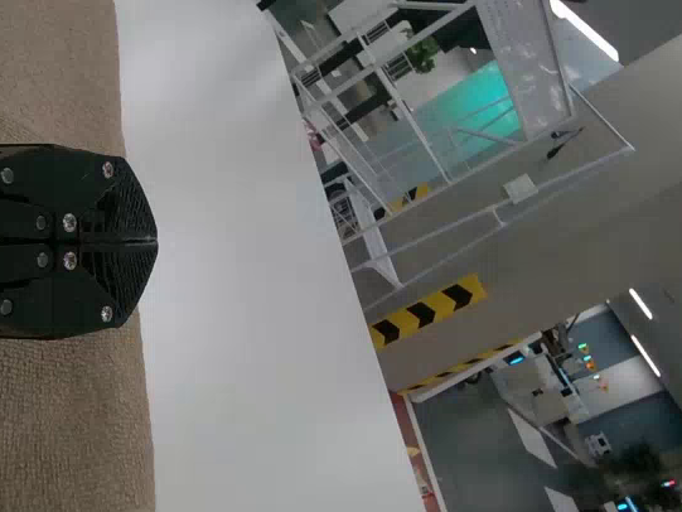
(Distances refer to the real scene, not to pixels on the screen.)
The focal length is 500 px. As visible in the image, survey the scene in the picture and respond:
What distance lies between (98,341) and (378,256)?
1950 millimetres

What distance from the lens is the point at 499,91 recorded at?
265.6 cm

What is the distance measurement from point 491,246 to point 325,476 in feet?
6.794

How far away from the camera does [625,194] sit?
81.72 inches

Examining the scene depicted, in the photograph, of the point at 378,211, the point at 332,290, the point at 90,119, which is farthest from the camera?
the point at 378,211

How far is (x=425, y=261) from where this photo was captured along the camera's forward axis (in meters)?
2.442

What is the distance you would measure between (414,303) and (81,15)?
2134mm

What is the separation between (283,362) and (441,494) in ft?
9.334

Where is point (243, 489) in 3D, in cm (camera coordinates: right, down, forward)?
(-5.3, 12.9, 27.4)

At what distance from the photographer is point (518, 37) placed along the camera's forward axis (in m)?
1.574

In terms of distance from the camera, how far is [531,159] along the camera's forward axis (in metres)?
2.372

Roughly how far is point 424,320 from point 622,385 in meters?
7.977

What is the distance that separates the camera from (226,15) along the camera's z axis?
29.43 inches

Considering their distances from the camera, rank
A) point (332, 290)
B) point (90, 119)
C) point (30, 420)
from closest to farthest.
point (30, 420)
point (90, 119)
point (332, 290)

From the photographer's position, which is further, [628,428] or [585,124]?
[628,428]

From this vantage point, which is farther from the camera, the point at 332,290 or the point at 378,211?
the point at 378,211

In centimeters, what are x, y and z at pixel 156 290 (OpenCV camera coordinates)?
(-11.0, 2.1, 29.3)

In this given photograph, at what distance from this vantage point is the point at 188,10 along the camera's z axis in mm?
610

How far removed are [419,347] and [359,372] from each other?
6.982ft

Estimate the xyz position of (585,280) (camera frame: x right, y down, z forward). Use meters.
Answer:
(1.177, 0.118, 2.434)

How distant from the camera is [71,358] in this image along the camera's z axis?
20.7 cm

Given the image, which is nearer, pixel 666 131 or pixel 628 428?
pixel 666 131

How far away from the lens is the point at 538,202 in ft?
7.360
